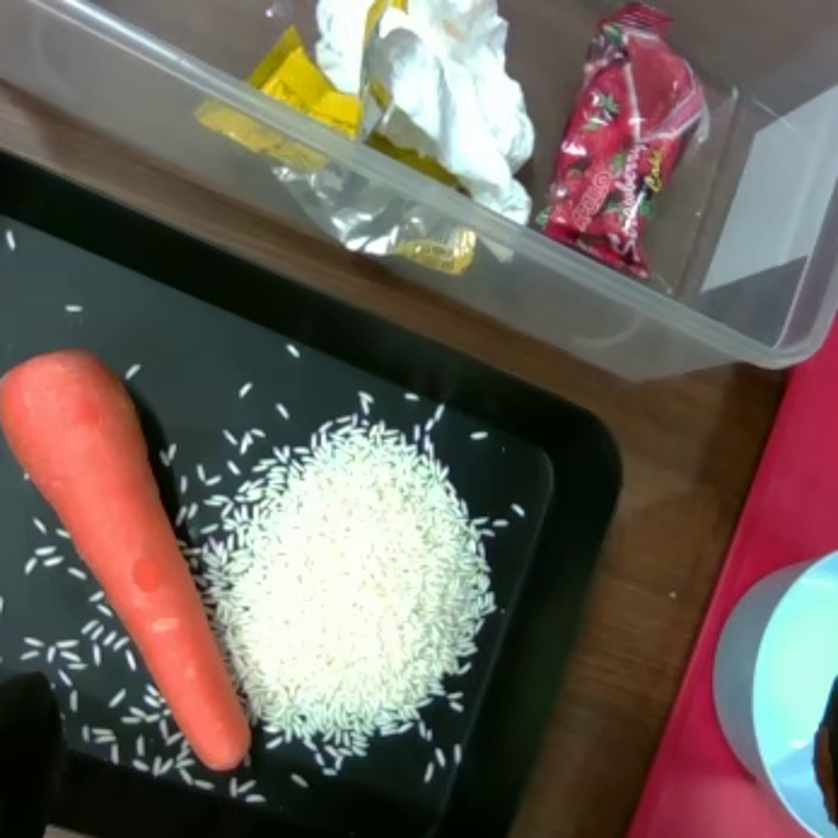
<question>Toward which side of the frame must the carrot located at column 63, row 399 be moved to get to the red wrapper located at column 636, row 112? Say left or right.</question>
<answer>Right.</answer>
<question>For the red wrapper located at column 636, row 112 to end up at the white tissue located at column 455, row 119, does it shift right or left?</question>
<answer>Left.</answer>
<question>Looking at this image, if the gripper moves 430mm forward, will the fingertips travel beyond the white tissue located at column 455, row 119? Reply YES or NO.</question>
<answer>YES.</answer>
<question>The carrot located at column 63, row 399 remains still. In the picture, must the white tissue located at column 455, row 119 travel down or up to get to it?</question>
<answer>Down.</answer>
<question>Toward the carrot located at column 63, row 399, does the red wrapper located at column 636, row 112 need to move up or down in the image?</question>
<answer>Down.</answer>
